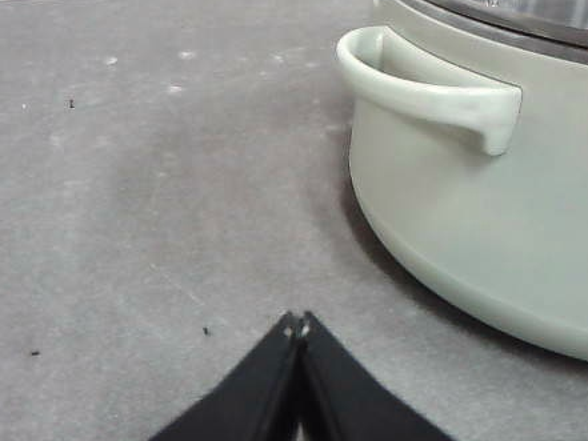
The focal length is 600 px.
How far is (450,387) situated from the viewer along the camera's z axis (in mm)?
246

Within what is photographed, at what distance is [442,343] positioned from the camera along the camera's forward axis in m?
0.265

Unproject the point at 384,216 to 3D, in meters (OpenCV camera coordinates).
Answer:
(0.040, -0.002, 0.270)

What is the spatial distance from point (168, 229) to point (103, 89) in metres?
0.193

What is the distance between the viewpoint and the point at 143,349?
0.852ft

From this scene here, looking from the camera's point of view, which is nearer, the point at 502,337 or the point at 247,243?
the point at 502,337

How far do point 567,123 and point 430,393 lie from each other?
0.118 metres

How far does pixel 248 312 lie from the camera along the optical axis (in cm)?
27.8

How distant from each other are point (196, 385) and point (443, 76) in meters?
0.152

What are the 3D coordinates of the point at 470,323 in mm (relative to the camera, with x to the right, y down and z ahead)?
(79, 46, 274)

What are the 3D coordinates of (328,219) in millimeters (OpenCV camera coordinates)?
(19, -1, 336)

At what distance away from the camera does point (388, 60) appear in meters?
0.233

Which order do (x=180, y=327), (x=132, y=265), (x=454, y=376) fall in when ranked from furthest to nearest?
1. (x=132, y=265)
2. (x=180, y=327)
3. (x=454, y=376)

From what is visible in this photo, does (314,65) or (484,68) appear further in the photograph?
(314,65)

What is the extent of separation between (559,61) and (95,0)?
579 millimetres

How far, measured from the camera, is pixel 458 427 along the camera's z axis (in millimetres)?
231

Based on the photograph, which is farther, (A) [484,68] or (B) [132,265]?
(B) [132,265]

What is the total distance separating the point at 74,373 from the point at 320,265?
0.123 m

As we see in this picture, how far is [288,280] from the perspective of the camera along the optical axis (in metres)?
0.296

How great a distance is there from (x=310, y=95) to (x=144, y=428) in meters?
0.300

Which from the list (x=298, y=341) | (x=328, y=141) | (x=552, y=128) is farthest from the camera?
(x=328, y=141)

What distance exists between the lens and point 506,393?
0.798ft

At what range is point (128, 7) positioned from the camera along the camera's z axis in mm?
628
